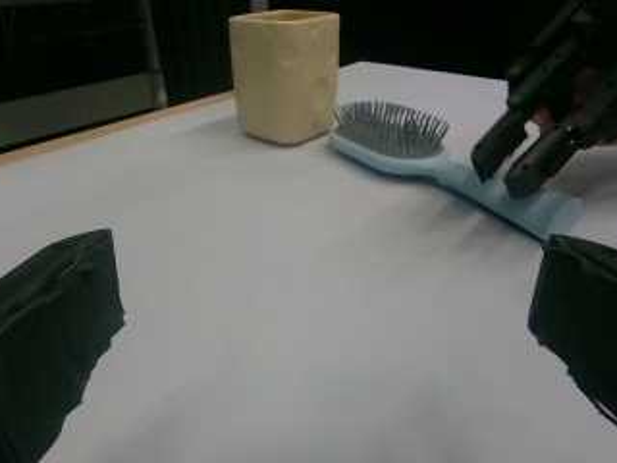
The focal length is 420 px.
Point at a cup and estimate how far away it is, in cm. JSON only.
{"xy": [286, 74], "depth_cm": 36.8}
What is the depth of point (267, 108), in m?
0.39
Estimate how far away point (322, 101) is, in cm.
40.2
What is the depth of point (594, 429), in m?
0.16
